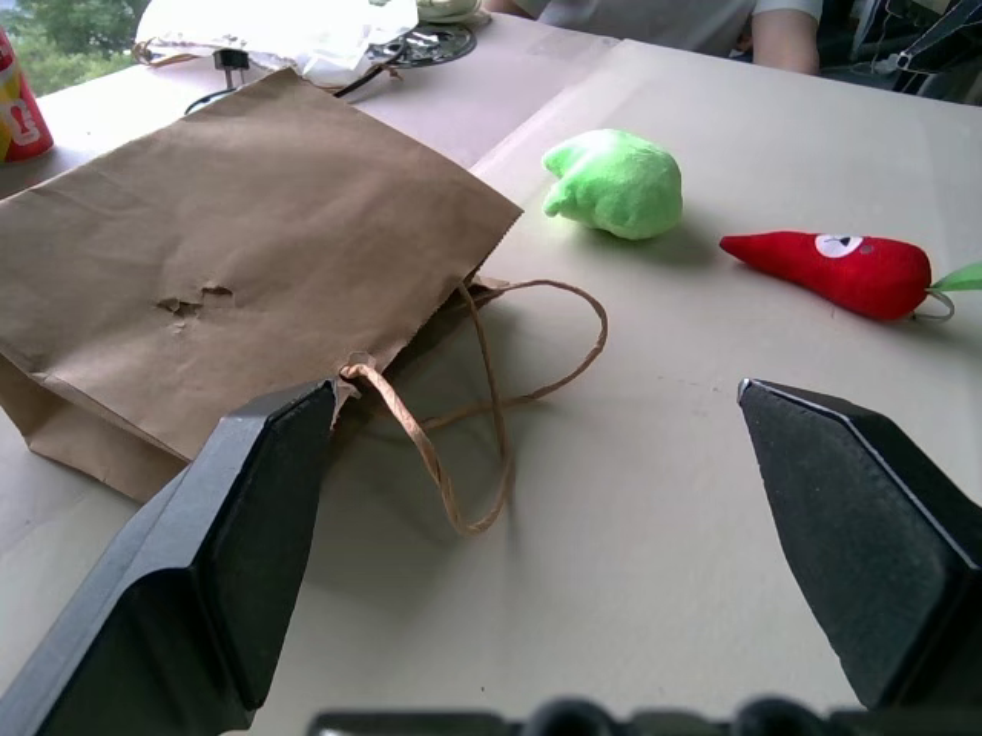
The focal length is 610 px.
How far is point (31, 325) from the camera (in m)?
0.205
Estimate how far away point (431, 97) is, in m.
0.536
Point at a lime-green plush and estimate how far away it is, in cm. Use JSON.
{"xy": [619, 184], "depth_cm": 35.3}
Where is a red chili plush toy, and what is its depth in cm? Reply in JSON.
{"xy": [878, 276], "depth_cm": 31.7}
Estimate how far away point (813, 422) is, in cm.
8.4
